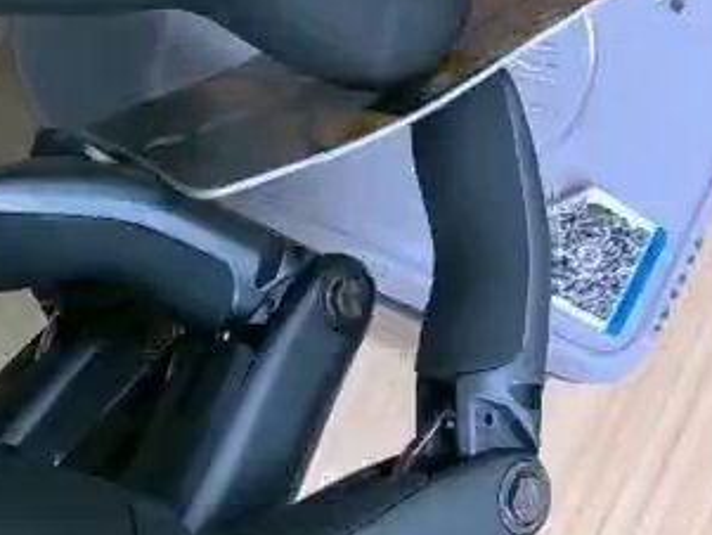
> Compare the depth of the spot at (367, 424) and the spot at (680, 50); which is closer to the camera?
The spot at (680, 50).
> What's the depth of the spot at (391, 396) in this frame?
21.9 centimetres.
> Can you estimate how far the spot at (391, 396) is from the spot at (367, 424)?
0.8 centimetres.
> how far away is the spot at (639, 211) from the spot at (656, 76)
2.6 centimetres.
